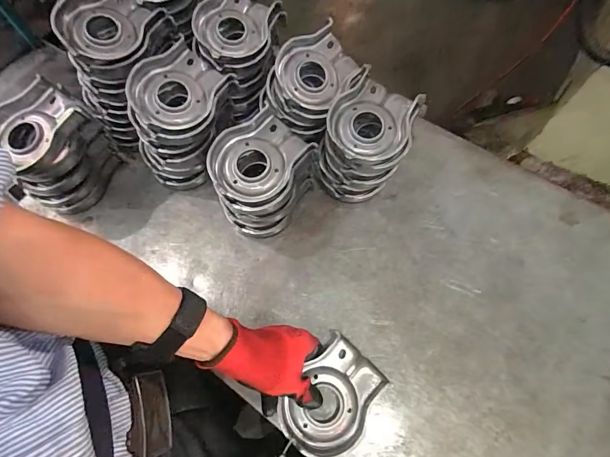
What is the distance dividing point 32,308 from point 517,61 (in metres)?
1.700

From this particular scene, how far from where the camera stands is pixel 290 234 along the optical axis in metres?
0.512

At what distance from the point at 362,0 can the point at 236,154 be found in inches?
79.32

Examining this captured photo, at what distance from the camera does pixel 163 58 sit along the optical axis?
0.462 m

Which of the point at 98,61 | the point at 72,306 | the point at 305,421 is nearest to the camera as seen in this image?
the point at 72,306

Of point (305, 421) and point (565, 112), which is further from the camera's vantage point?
point (565, 112)

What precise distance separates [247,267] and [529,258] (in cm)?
39.8

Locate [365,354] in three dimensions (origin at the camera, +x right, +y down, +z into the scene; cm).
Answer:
(7.6, 15.9, 44.3)

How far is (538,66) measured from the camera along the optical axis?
1.303 m

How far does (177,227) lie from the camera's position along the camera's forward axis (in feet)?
1.736

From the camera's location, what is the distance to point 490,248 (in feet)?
1.653

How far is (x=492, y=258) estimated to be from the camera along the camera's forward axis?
19.63 inches

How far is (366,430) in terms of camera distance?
410mm

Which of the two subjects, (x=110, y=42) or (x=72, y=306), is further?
(x=110, y=42)

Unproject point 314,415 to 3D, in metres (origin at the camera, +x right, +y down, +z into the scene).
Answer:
(0.012, 0.219, 0.411)

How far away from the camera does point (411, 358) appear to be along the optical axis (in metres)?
0.438

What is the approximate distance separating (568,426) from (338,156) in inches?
16.46

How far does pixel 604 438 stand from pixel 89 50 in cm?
77.4

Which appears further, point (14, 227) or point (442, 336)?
point (442, 336)

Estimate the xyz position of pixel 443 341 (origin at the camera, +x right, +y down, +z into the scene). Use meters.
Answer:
(0.176, 0.144, 0.446)

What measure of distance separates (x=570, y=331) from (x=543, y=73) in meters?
1.250

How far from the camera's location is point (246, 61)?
49.4 centimetres

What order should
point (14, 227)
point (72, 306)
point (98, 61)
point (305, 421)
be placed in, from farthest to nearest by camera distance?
point (98, 61) > point (305, 421) > point (72, 306) > point (14, 227)
